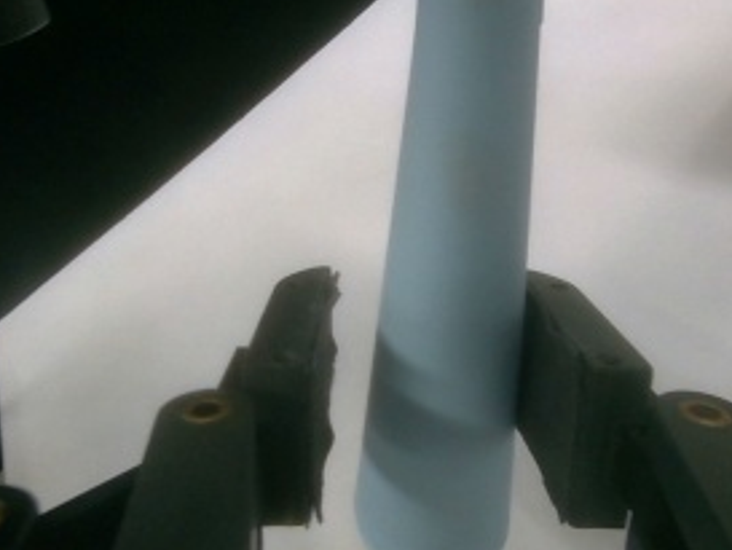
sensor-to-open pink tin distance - Not visible
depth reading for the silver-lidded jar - Not visible
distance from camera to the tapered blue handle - 3.5 inches
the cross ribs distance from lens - Not in this picture
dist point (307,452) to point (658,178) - 7.2 inches
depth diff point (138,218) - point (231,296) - 5.1 inches
